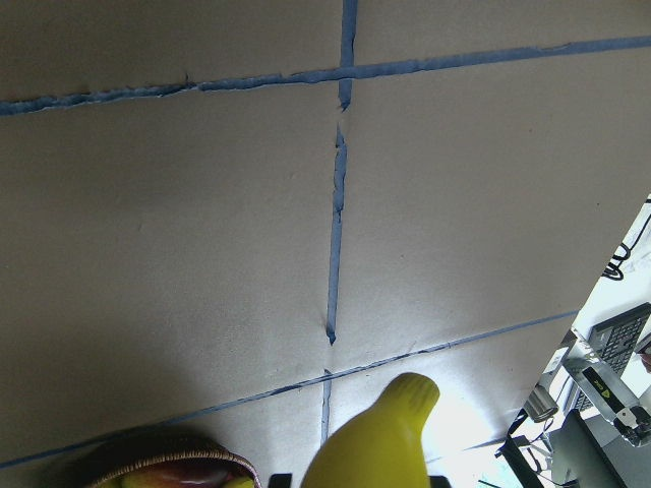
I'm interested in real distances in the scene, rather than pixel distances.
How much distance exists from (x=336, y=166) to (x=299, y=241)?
0.082 metres

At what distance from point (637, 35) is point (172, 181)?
40.6 centimetres

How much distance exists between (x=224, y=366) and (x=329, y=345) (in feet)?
0.401

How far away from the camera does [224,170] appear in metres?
0.359

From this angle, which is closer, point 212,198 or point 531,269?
point 212,198

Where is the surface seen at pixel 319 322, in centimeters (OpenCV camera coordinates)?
(-0.7, 8.4, 52.3)

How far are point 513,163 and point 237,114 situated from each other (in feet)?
0.894

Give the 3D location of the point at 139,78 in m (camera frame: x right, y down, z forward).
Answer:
(-0.117, -0.106, 0.297)

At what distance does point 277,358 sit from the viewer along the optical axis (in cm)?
54.0

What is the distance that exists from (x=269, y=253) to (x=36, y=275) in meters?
0.185

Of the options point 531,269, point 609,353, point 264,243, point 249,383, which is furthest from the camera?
point 609,353

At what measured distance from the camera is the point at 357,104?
35.9cm

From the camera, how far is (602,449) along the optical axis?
86.3cm

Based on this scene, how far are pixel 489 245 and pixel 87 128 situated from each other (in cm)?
41.2

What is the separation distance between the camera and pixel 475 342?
66.9cm

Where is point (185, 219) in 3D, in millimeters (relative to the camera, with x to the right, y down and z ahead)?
(-112, -22, 376)

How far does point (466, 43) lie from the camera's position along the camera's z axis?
35.6 cm

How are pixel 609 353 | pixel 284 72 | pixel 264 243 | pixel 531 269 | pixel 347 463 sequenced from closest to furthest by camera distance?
pixel 347 463 → pixel 284 72 → pixel 264 243 → pixel 531 269 → pixel 609 353

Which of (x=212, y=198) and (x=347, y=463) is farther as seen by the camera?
(x=212, y=198)

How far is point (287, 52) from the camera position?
12.45 inches

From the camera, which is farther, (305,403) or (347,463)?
(305,403)

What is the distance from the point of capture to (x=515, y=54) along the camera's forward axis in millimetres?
376

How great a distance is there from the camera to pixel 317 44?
0.319 meters
